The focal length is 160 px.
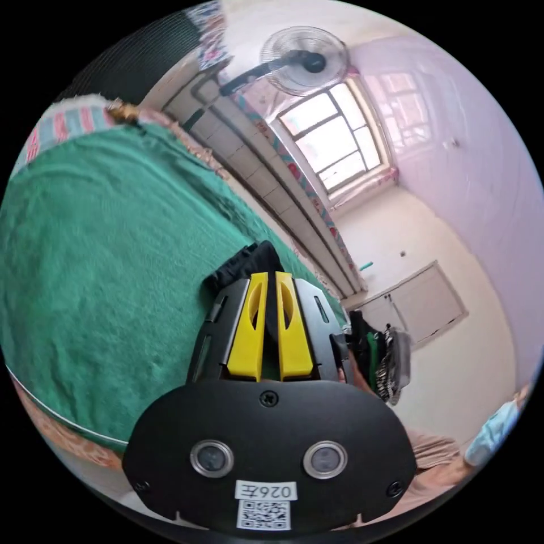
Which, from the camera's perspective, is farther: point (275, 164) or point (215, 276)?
point (275, 164)

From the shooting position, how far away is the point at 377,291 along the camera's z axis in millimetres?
2649

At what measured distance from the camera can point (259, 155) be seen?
42.19 inches

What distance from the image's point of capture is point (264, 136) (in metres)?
0.953

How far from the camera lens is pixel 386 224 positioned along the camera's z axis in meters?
2.997

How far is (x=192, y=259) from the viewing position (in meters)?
0.308

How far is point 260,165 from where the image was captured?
1.137 metres

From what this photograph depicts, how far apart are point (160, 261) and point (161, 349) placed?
150mm

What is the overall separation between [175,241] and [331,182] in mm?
4153

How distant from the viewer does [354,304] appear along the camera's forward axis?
2834mm

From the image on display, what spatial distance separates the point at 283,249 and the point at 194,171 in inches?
20.78

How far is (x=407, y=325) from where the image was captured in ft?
6.814

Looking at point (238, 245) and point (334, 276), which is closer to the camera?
point (238, 245)

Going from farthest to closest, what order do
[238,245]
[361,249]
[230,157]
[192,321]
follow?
[361,249] > [230,157] > [238,245] > [192,321]

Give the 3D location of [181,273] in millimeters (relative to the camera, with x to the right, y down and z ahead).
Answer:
(-173, -5, 269)

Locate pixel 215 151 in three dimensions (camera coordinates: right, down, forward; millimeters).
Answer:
(-467, -997, 990)

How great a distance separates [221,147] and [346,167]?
3434mm

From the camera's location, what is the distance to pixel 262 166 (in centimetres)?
114.7

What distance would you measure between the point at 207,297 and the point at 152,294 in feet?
0.362

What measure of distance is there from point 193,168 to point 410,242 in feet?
12.344

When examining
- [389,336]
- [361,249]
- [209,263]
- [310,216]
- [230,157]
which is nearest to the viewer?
[209,263]

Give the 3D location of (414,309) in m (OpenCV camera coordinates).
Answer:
(2.453, 0.569, 2.096)
